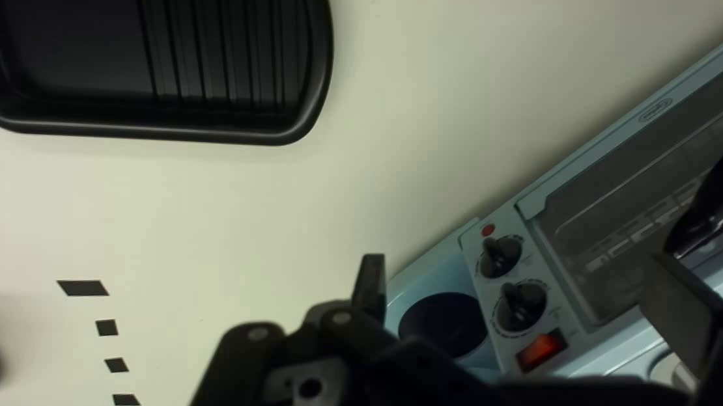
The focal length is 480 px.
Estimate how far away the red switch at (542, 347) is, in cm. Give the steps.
True size ≈ 2.8 cm
Edges: (519, 364), (559, 336)
Size in pixels = √((559 - 519)² + (364 - 336)²) = 49 px
Depth = focal length × true size / size in pixels = 480 × 2.8 / 49 = 27.4 cm
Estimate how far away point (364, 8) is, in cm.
33.9
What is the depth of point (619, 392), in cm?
9.3
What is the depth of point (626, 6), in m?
0.353
